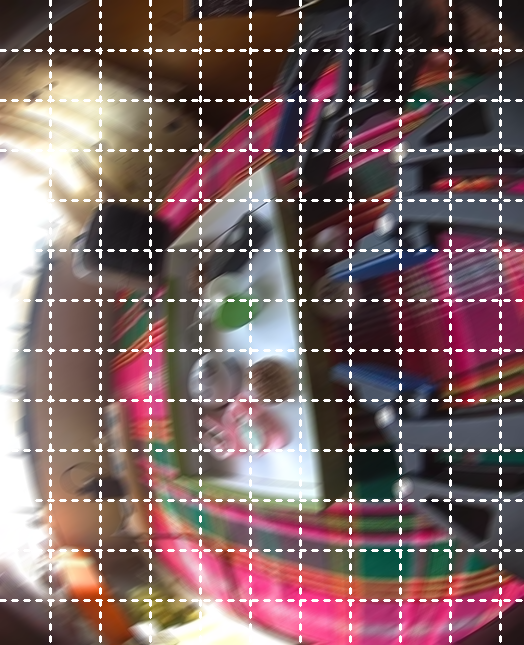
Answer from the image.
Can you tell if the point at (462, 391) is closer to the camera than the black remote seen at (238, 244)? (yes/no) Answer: yes
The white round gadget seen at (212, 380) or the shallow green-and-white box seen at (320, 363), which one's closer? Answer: shallow green-and-white box
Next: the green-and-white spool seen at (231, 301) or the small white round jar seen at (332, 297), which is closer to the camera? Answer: small white round jar
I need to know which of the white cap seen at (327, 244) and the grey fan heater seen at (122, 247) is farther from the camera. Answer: grey fan heater
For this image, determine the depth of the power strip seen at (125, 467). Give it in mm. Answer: 296
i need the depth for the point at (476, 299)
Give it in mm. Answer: 101
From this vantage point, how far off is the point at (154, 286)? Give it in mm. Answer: 310
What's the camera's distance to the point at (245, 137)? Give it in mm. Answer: 281
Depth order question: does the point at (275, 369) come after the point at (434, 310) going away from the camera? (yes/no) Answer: yes
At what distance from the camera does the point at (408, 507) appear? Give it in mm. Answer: 98
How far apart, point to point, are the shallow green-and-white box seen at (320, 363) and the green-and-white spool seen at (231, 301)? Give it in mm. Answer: 79
